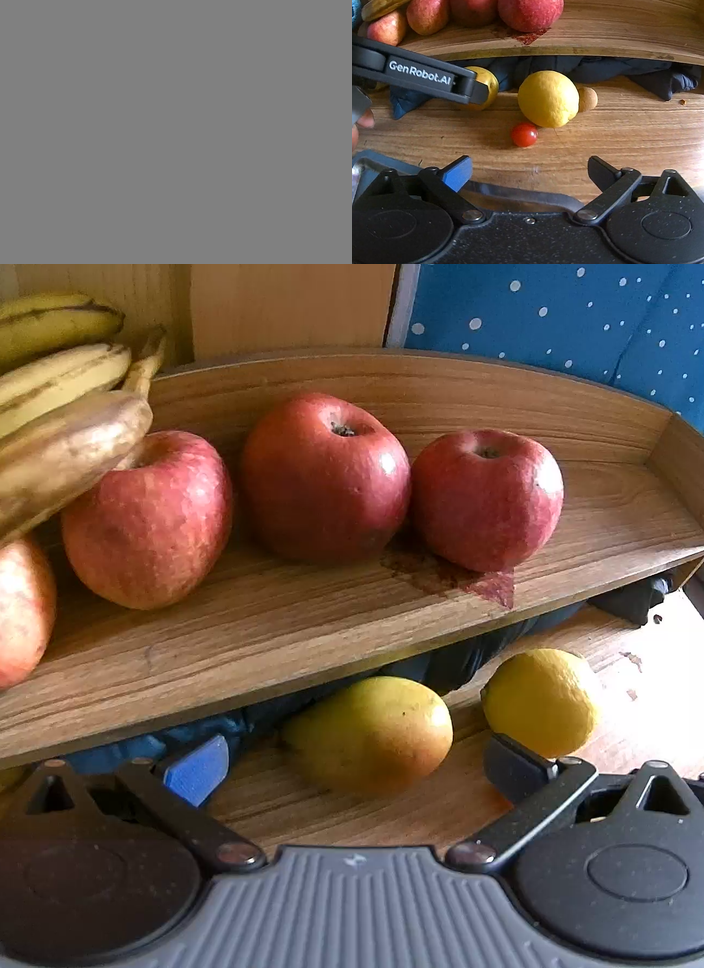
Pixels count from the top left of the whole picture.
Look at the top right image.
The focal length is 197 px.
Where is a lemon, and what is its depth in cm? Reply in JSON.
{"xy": [547, 98], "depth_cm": 17.0}
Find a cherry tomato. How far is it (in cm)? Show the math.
Location: (524, 133)
Endpoints: (512, 140), (536, 128)
Apparent size = √((536 - 512)² + (140 - 128)²) = 27 px
True size ≈ 2.6 cm
Distance from the camera = focal length · true size / apparent size = 197 · 2.6 / 27 = 19.0 cm
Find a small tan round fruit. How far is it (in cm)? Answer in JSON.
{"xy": [587, 100], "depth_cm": 19.8}
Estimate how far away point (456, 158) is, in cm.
19.1
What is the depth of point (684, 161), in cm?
15.7
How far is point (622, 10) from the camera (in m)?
0.22
